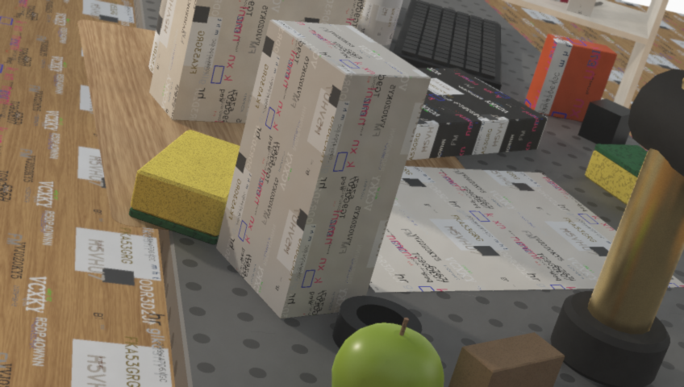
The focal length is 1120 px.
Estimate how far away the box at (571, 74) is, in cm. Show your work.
Actual size ≈ 8.8 cm
Endpoints: (558, 117), (583, 41)
Apparent size = √((583 - 558)² + (117 - 41)²) = 80 px
Distance = focal length · actual size / apparent size = 1120 · 8.8 / 80 = 123.2 cm
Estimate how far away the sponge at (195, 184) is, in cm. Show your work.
Actual size ≈ 6.3 cm
Endpoints: (141, 167), (227, 195)
Apparent size = √((227 - 141)² + (195 - 167)²) = 90 px
Distance = focal length · actual size / apparent size = 1120 · 6.3 / 90 = 78.4 cm
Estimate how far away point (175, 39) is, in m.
0.956
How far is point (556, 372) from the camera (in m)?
0.655
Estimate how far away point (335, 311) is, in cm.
72.8
